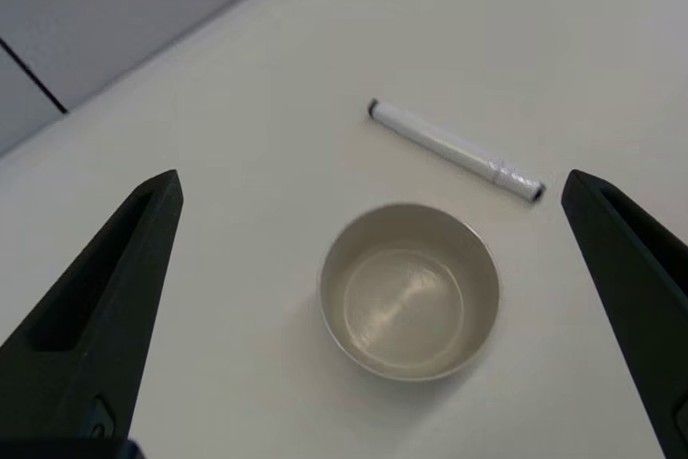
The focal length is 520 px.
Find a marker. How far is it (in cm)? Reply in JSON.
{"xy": [457, 149], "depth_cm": 40.7}
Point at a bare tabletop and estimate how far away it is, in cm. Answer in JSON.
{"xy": [619, 36], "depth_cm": 45.0}
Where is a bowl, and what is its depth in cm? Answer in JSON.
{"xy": [410, 293], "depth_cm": 36.7}
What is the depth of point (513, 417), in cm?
33.4
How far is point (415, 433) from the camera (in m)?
0.335
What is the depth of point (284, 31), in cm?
48.1
